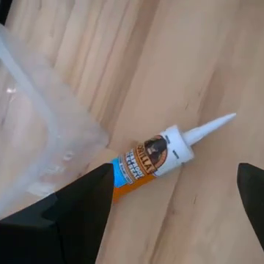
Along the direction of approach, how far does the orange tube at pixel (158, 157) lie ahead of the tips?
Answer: Around 16.5 cm forward.
